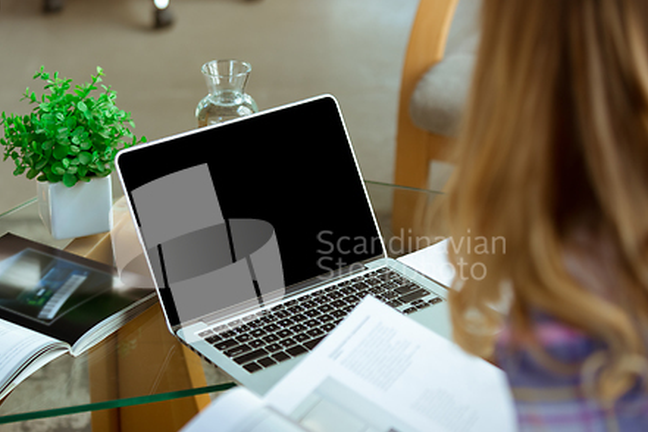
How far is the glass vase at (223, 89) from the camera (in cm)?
121.6
